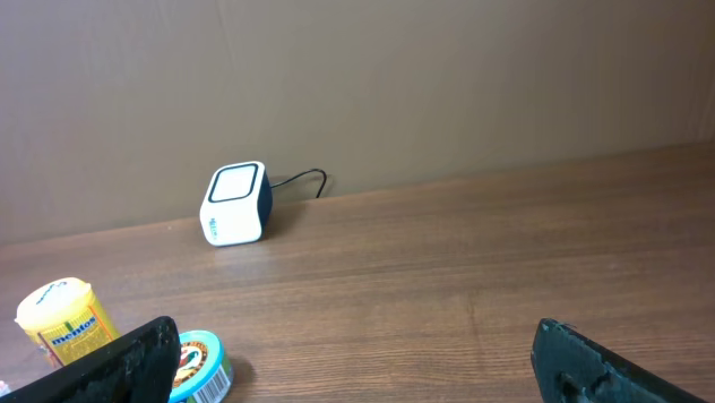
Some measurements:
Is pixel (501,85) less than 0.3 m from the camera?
nope
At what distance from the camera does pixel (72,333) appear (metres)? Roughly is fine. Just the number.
0.32
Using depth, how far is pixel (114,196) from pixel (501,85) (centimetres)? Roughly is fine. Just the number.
70
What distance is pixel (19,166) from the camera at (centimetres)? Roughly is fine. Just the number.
66
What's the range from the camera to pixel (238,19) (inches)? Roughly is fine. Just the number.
21
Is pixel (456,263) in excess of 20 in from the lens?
nope
